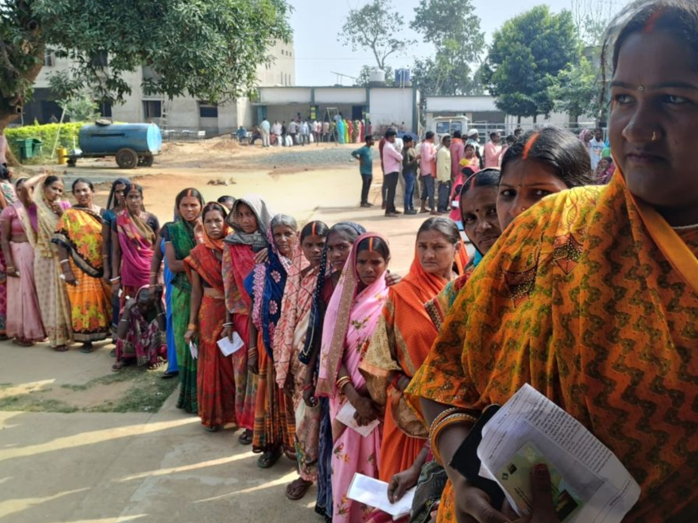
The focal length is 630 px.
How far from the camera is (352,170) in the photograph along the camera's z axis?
77.7 ft

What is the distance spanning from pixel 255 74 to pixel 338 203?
3.70 m

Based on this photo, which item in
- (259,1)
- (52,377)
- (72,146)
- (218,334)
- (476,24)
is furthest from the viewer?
(476,24)

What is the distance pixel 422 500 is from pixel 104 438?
3.63 metres

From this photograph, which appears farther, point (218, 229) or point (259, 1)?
point (259, 1)

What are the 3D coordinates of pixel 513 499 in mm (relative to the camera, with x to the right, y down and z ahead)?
(285, 415, 1101)

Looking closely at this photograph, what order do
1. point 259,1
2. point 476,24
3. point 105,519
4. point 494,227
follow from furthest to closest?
point 476,24
point 259,1
point 105,519
point 494,227

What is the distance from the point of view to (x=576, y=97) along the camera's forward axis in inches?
1051

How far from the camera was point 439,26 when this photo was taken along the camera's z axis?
59.4 meters

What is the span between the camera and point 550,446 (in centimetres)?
102

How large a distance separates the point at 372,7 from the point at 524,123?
1137 inches

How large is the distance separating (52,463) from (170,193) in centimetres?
1400

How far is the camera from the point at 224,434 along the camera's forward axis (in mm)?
4747

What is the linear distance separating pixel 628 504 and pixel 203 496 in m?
3.31

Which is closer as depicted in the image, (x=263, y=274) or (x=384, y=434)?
(x=384, y=434)

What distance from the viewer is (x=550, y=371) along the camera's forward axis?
3.71ft

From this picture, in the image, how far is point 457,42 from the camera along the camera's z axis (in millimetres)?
57318

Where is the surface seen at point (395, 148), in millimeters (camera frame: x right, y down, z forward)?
(1009, -2432, 13679)

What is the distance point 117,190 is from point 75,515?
3.34 metres

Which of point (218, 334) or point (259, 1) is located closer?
point (218, 334)

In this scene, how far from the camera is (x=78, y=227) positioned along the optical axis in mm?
6334

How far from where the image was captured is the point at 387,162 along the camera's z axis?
44.9 feet

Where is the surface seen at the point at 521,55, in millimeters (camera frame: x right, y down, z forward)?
(9141, -10917, 33573)
